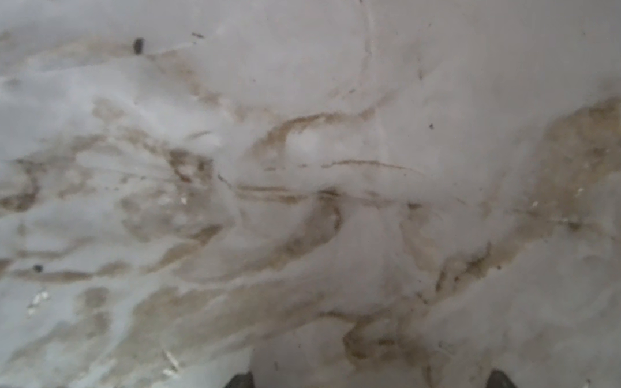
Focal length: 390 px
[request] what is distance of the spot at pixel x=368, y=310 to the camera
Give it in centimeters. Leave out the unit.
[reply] 10.3
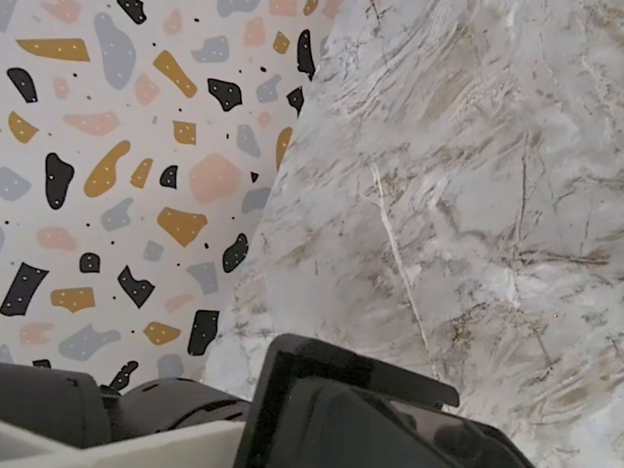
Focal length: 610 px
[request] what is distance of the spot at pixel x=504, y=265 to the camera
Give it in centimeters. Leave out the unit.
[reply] 48.4
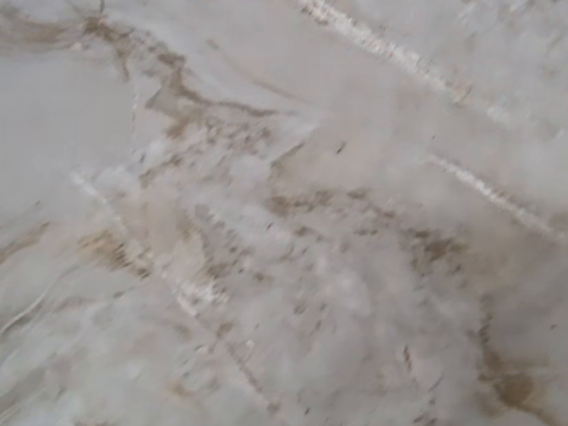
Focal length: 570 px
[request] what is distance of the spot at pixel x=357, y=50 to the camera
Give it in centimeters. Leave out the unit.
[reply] 27.8
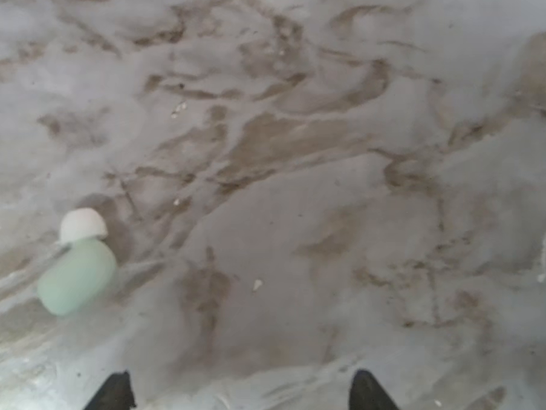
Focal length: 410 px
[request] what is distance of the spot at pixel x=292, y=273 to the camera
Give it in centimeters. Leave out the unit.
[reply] 13.9
